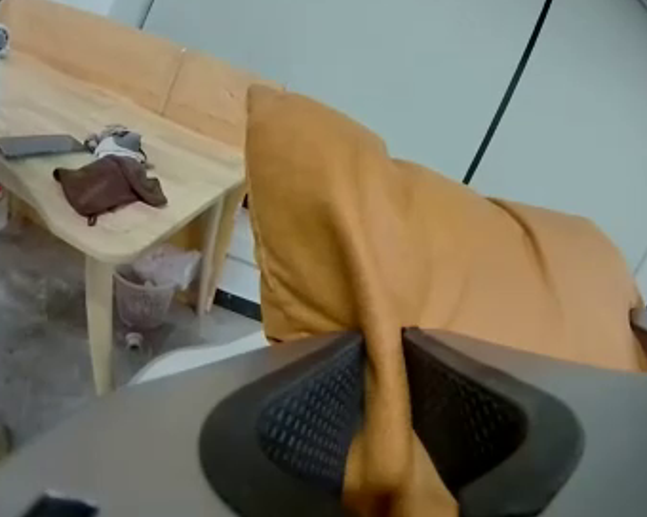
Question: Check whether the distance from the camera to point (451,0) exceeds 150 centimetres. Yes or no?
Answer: no

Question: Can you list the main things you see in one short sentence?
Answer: I see an orange cloth item, a light table with a crumpled brown cloth and a flat grey object on it, and a bin below it.

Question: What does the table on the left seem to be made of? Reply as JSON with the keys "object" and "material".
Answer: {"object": "table", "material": "wood"}

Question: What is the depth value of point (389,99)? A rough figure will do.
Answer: approx. 110 centimetres

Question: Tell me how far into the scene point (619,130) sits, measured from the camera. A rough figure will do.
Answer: approx. 101 centimetres

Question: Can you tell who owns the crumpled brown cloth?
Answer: No, I can't tell who owns it from a photo.

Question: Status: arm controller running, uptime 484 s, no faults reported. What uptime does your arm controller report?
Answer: 484 s

